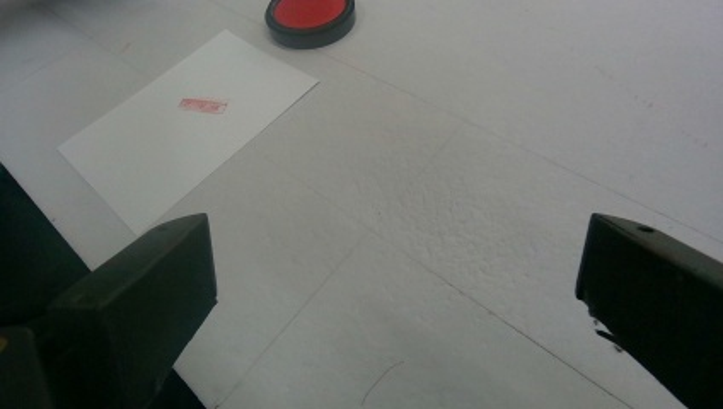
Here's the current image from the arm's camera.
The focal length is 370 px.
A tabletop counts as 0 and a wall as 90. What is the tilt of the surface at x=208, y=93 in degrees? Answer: 0
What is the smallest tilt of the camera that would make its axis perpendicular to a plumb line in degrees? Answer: 59
